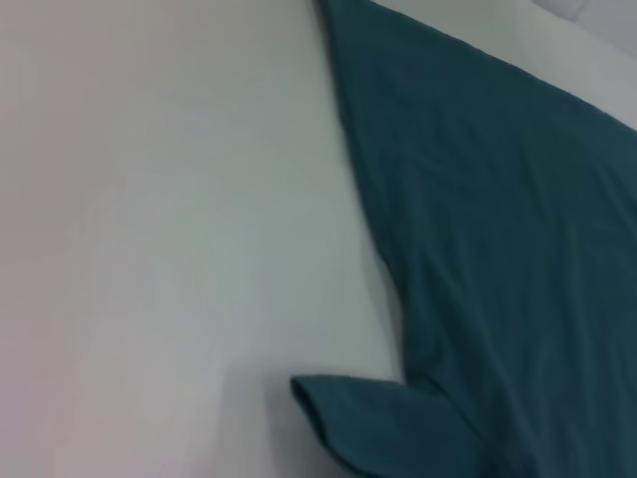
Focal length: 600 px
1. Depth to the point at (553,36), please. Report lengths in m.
Approx. 0.807 m
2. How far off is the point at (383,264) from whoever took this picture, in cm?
Approx. 33.2 cm
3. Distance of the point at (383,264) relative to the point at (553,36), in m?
Approx. 0.620 m
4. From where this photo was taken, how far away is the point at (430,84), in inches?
Approx. 20.3 in
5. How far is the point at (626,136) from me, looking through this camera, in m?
Approx. 0.665 m
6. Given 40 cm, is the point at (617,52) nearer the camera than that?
No
